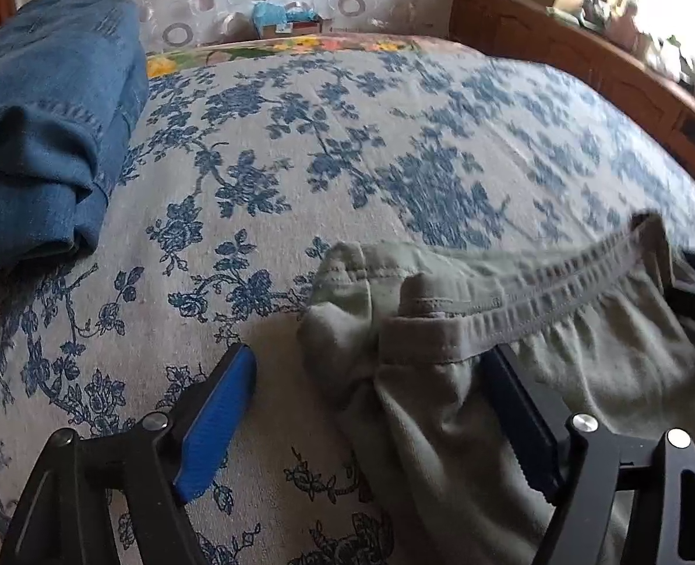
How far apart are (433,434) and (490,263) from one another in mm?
83

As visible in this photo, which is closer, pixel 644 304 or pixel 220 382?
pixel 220 382

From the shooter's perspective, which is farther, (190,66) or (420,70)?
(190,66)

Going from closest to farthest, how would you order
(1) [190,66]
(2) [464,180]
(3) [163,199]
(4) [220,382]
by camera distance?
(4) [220,382], (3) [163,199], (2) [464,180], (1) [190,66]

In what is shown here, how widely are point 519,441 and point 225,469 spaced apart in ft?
0.284

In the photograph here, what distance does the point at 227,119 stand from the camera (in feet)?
0.713

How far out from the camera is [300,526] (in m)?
0.090

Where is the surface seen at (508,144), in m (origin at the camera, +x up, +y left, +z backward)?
(0.096, -0.112, -0.221)

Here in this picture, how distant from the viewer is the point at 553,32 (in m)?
1.077

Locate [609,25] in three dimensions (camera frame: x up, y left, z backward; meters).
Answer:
(1.141, -1.167, -0.968)

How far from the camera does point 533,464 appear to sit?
0.069 metres

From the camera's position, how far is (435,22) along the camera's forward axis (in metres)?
1.602

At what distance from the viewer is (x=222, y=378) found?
0.093 m

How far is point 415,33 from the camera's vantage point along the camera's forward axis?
1632mm

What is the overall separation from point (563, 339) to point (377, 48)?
3.935 feet

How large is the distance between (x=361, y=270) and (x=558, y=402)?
7.6 cm

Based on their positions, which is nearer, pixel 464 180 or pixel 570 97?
pixel 464 180

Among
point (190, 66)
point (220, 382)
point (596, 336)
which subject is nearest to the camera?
point (220, 382)

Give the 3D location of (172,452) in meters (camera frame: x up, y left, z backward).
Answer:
(-0.038, 0.040, -0.068)

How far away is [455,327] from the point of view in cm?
10.7

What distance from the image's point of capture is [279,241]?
0.507 ft

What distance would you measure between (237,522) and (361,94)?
272mm

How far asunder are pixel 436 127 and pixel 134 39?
0.704ft
